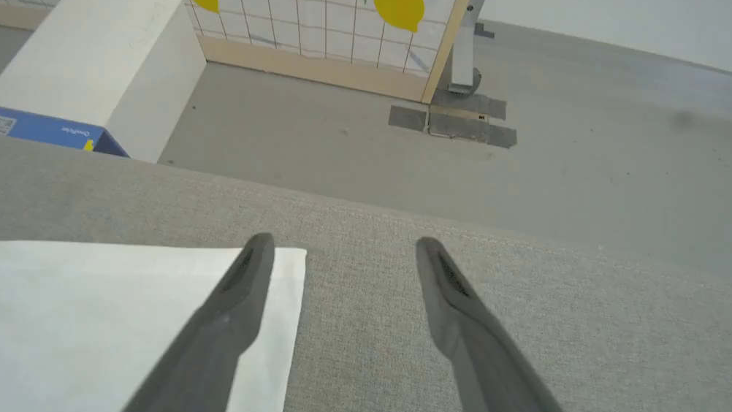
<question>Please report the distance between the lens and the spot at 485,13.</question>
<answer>Around 74.3 cm</answer>
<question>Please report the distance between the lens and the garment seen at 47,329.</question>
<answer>Around 16.3 cm</answer>
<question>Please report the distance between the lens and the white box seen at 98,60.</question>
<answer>Around 53.6 cm</answer>
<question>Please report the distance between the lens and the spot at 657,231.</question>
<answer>Around 67.9 cm</answer>
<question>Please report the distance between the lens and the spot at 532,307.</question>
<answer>Around 21.9 cm</answer>
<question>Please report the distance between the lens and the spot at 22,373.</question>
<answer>Around 15.3 cm</answer>
